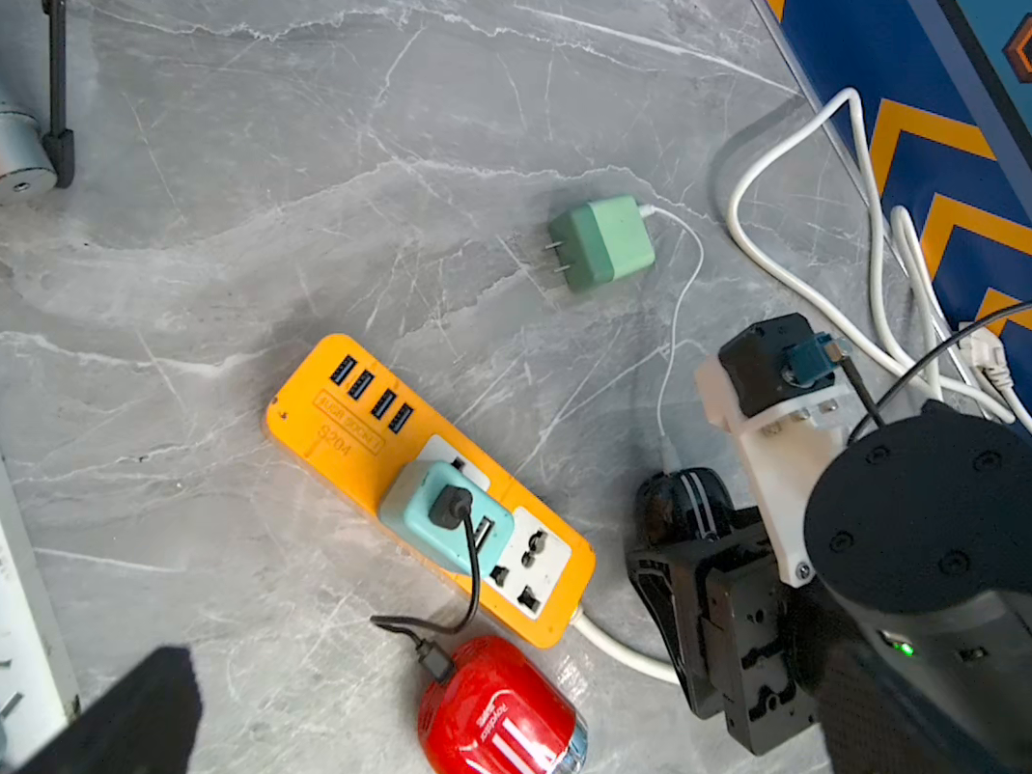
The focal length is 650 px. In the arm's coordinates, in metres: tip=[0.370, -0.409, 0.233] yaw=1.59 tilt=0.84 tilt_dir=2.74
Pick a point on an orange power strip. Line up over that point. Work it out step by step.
Orange power strip: at (346, 413)
Spot straight below the gripper: (315, 572)
Error right in the image ≈ 0.003 m
Error up in the image ≈ 0.061 m
Image right, in the arm's axes = (cos(yaw), sin(yaw)) = (cos(1.59), sin(1.59)) = (-0.019, 1.000)
Image up, in the arm's axes = (-sin(yaw), cos(yaw)) = (-1.000, -0.019)
Move = error right × image right + error up × image up = 0.003 × (-0.019, 1.000) + 0.061 × (-1.000, -0.019) = (-0.061, 0.002) m
New position = tip + move = (0.370, -0.409) + (-0.061, 0.002) = (0.309, -0.407) m
Distance to move = √((-0.061)² + 0.002²) = 0.061 m
Lined up before moving (within 0.02 m)? 0.061 ≥ 0.02, so no
